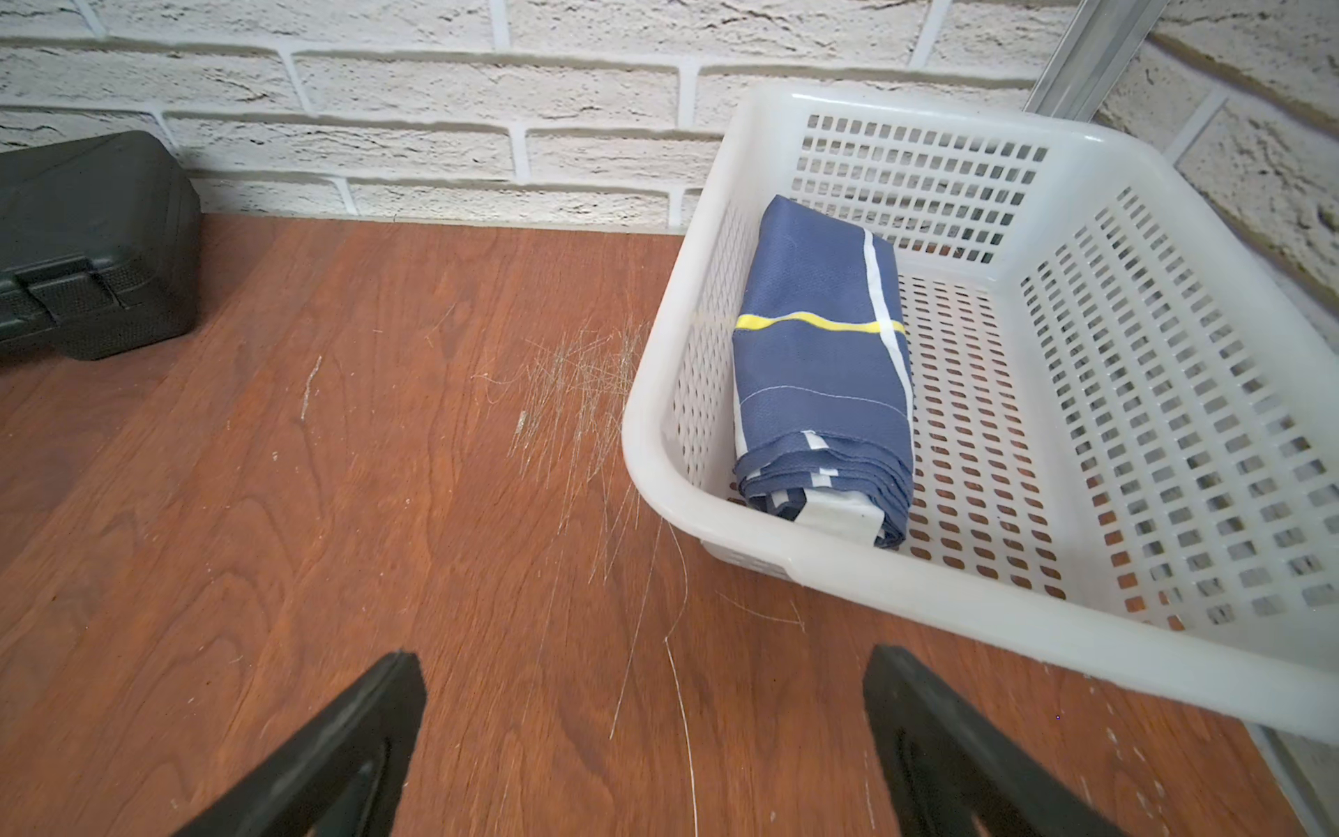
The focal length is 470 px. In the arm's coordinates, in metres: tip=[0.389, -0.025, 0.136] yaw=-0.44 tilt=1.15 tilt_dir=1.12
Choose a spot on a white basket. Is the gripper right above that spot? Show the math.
White basket: pixel (1123, 542)
Spot straight below the gripper: (645, 754)
Gap right in the image ≈ 0.238 m
Gap up in the image ≈ 0.082 m
Image right, in the arm's axes = (cos(yaw), sin(yaw)) = (cos(-0.44), sin(-0.44)) = (0.905, -0.426)
Image up, in the arm's axes = (-sin(yaw), cos(yaw)) = (0.426, 0.905)
Move = gap right × image right + gap up × image up = 0.238 × (0.905, -0.426) + 0.082 × (0.426, 0.905) = (0.250, -0.027) m
Goal = tip + move = (0.389, -0.025) + (0.250, -0.027) = (0.639, -0.052) m
Length of the move = √(0.250² + (-0.027)²) = 0.251 m
Lined up (within 0.02 m)? 0.251 ≥ 0.02, so no
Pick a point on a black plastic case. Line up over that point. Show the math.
Black plastic case: pixel (100, 204)
Spot straight below the gripper: (645, 754)
Gap right in the image ≈ -0.357 m
Gap up in the image ≈ 0.265 m
Image right, in the arm's axes = (cos(yaw), sin(yaw)) = (cos(-0.44), sin(-0.44)) = (0.905, -0.426)
Image up, in the arm's axes = (-sin(yaw), cos(yaw)) = (0.426, 0.905)
Move = gap right × image right + gap up × image up = -0.357 × (0.905, -0.426) + 0.265 × (0.426, 0.905) = (-0.210, 0.392) m
Goal = tip + move = (0.389, -0.025) + (-0.210, 0.392) = (0.179, 0.367) m
Length of the move = √((-0.210)² + 0.392²) = 0.445 m
Lined up before the move (within 0.02 m)? 0.445 ≥ 0.02, so no
